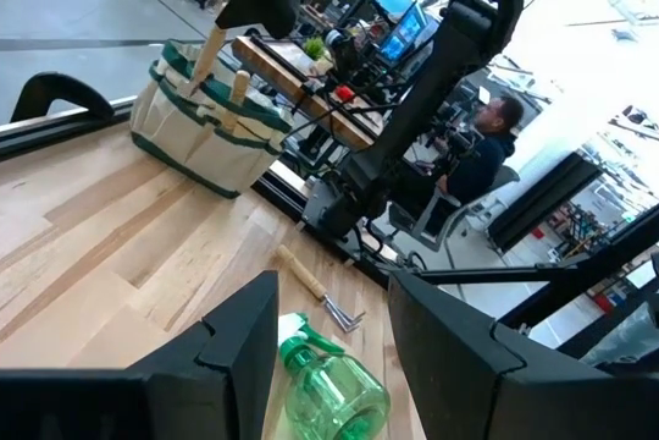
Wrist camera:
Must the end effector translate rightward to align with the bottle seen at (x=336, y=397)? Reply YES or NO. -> YES
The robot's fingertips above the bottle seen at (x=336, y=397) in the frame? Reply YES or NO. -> YES
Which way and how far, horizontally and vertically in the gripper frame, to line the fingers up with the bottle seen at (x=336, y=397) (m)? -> Right 0.023 metres / down 0.199 metres
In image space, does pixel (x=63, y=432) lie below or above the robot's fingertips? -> Below
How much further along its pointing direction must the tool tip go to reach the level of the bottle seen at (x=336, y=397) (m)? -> Roughly 0.169 metres
